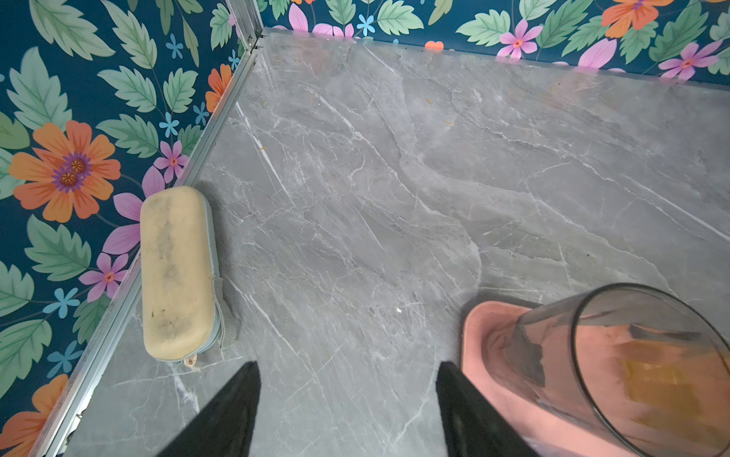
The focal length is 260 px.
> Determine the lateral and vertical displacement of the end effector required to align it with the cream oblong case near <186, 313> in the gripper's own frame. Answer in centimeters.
Left 15.7cm, down 9.0cm.
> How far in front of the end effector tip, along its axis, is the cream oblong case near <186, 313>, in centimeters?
12.9cm.
